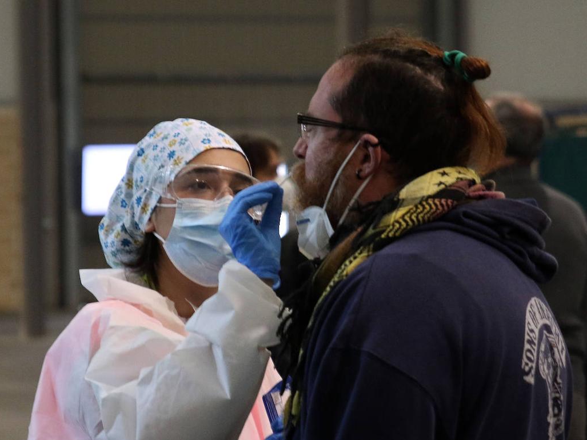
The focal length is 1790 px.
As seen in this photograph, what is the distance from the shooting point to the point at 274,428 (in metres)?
3.27

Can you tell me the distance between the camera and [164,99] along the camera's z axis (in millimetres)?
22997

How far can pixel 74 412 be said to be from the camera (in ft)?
12.6

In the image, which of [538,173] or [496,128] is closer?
[496,128]

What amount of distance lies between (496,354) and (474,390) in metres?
0.06

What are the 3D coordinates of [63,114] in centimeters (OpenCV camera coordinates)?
(-291, -134, 2270)

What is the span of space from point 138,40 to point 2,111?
218cm

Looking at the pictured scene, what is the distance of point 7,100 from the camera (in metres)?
21.6

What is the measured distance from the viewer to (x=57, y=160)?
22.8 m

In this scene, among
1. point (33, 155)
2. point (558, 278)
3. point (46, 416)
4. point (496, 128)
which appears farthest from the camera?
point (33, 155)

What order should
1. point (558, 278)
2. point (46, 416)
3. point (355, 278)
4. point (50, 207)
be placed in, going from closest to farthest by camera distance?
point (355, 278)
point (46, 416)
point (558, 278)
point (50, 207)

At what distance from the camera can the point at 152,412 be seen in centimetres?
339

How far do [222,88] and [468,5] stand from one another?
468 cm

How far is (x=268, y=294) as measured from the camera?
3.16 metres

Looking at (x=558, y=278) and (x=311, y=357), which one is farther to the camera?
(x=558, y=278)

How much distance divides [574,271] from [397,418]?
12.6 ft

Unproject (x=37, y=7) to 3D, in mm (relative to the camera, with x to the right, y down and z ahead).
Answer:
(-2349, -1954, 16464)

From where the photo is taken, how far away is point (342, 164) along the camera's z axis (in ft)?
9.85

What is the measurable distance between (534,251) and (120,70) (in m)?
20.2

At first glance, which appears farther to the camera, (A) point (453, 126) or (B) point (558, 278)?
(B) point (558, 278)

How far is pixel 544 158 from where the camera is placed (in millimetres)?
18740

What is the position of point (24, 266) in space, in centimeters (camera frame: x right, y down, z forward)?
(-250, 43, 1673)

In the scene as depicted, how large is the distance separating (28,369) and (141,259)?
10.2 metres
